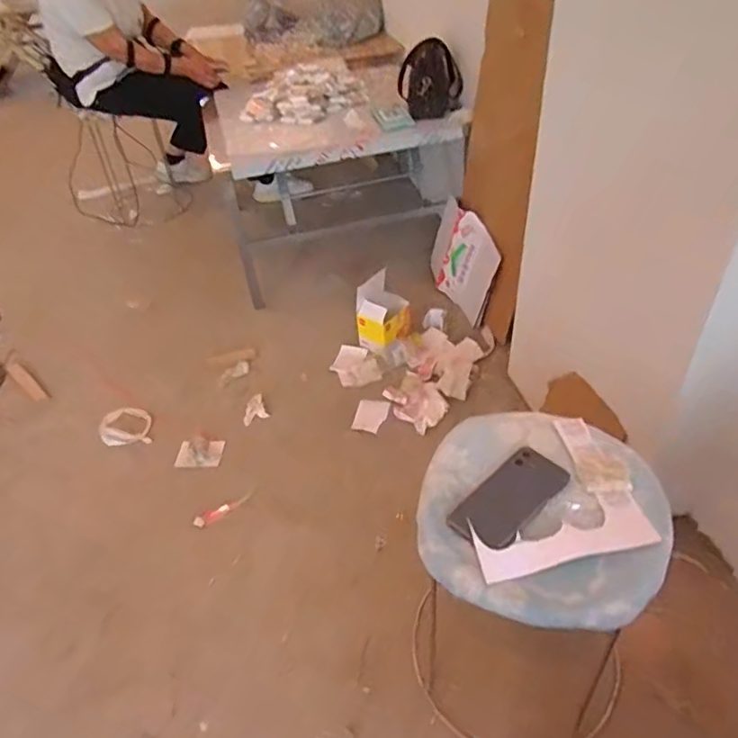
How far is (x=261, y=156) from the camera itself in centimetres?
151.9

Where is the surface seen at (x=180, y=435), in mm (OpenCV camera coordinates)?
(-457, 160, 1424)

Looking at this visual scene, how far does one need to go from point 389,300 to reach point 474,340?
0.264 m

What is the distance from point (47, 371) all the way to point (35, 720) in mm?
914

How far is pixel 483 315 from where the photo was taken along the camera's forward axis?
5.351 feet

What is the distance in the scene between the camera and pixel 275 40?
211.9 centimetres

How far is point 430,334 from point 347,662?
867 mm

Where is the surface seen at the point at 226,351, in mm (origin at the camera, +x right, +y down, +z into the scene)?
(-393, -48, 1621)

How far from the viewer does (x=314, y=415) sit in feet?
4.739

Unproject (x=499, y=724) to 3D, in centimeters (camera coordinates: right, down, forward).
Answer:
(20.6, 56.5, 93.3)

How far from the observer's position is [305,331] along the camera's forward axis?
5.516 ft

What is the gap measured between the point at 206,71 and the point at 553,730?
1977mm

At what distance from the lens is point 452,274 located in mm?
1704

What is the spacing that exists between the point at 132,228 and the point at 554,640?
1865mm

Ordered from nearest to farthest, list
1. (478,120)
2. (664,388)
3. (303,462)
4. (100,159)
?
(664,388) → (303,462) → (478,120) → (100,159)

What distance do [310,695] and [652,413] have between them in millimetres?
817

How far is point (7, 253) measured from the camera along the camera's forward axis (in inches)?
82.14

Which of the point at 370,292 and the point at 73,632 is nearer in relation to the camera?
the point at 73,632

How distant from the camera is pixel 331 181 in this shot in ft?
7.428

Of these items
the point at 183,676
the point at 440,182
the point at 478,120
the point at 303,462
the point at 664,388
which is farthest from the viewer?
the point at 440,182

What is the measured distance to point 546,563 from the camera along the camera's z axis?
667 mm

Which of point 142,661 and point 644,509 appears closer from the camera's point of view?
point 644,509

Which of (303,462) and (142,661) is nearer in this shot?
(142,661)
